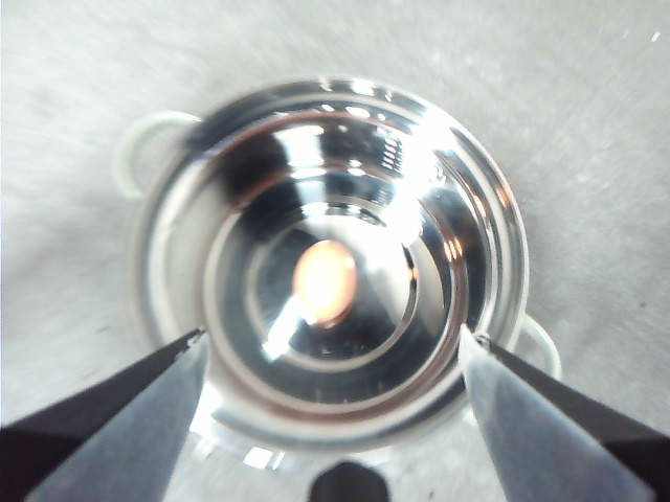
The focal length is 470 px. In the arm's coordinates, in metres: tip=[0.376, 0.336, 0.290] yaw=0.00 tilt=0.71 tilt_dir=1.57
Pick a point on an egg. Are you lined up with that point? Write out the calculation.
Egg: pixel (325, 280)
Where the gripper would land if it went straight down: (339, 385)
Offset right in the image ≈ -0.012 m
Offset up in the image ≈ 0.076 m
Image right, in the arm's axes = (cos(yaw), sin(yaw)) = (cos(0.00), sin(0.00)) = (1.000, 0.000)
Image up, in the arm's axes = (-sin(yaw), cos(yaw)) = (0.000, 1.000)
Move = offset right × image right + offset up × image up = -0.012 × (1.000, 0.000) + 0.076 × (0.000, 1.000) = (-0.012, 0.076) m
Goal = tip + move = (0.376, 0.336) + (-0.012, 0.076) = (0.364, 0.412) m
Length of the move = √((-0.012)² + 0.076²) = 0.077 m
Lined up (within 0.02 m)? 0.077 ≥ 0.02, so no
